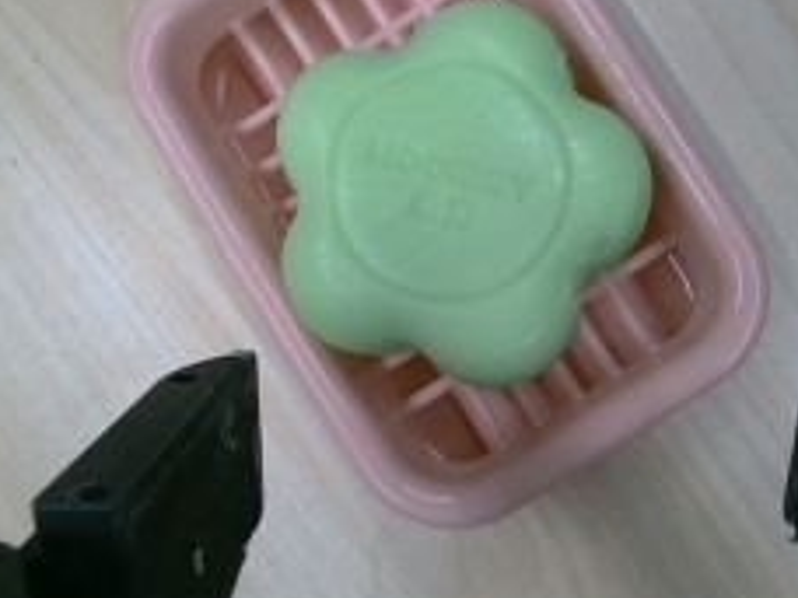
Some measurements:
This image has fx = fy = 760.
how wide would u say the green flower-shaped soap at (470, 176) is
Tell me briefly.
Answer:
To fit around the green flower-shaped soap at (470, 176), the fingers should spread 5.7 centimetres.
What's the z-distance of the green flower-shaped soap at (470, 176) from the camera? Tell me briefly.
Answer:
The camera sees the green flower-shaped soap at (470, 176) at a depth of 12.2 centimetres.
